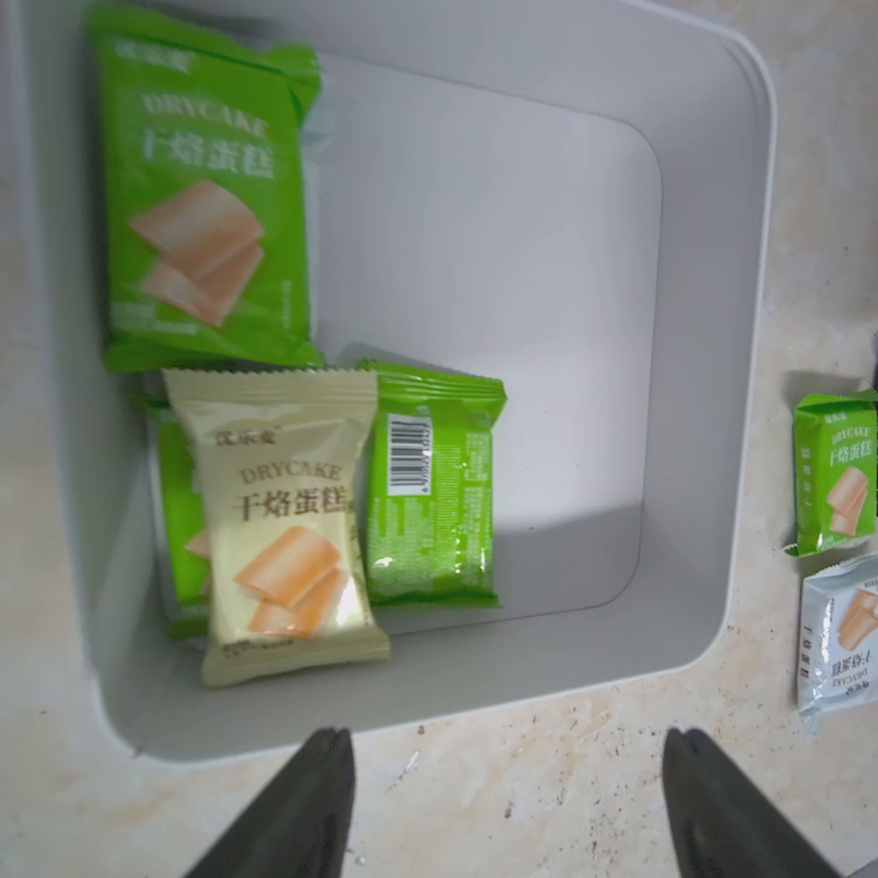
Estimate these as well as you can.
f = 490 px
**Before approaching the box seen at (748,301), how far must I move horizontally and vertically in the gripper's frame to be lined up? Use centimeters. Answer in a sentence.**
It's 8.6 centimeters right and 5.8 centimeters up in the gripper's frame.

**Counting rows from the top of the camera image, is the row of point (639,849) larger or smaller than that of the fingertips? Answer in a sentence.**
The row number is larger for point (639,849).

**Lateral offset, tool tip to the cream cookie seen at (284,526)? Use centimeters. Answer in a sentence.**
The lateral move that lines the hand up with the cream cookie seen at (284,526) is 5.8 centimeters left.

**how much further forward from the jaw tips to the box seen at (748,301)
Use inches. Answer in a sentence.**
To be level with the box seen at (748,301), the gripper must still advance 4.1 inches.

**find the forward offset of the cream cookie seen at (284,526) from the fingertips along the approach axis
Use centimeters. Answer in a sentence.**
Along the gripper's pointing direction, the cream cookie seen at (284,526) lies ahead of the fingertips by 5.4 centimeters.

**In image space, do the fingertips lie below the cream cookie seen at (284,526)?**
Yes.

